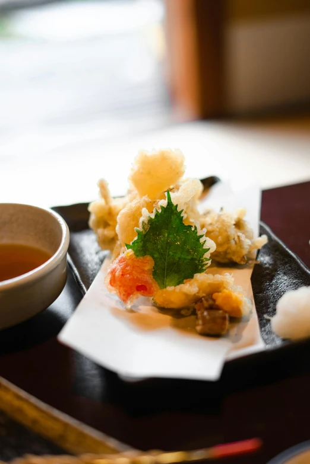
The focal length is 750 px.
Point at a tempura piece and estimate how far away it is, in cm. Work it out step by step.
Pixel: (106, 216)
Edges: (105, 249), (106, 181)
Size in the image = sqrt((106 - 105)**2 + (249 - 181)**2) = 68 px
Real size ~ 5.8 cm
Depth = focal length * real size / size in the image = 750 * 5.8 / 68 = 64.0 cm
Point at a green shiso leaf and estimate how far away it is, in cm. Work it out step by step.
Pixel: (171, 246)
Edges: (155, 211), (185, 278)
Size in the image = sqrt((185 - 155)**2 + (278 - 211)**2) = 73 px
Real size ~ 5.5 cm
Depth = focal length * real size / size in the image = 750 * 5.5 / 73 = 56.5 cm
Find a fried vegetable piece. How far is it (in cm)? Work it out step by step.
Pixel: (131, 277)
Edges: (119, 297), (145, 256)
Size in the image = sqrt((145 - 119)**2 + (297 - 256)**2) = 49 px
Real size ~ 3.7 cm
Depth = focal length * real size / size in the image = 750 * 3.7 / 49 = 56.6 cm
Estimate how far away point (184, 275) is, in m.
0.557
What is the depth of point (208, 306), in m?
0.528
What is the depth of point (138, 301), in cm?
55.9
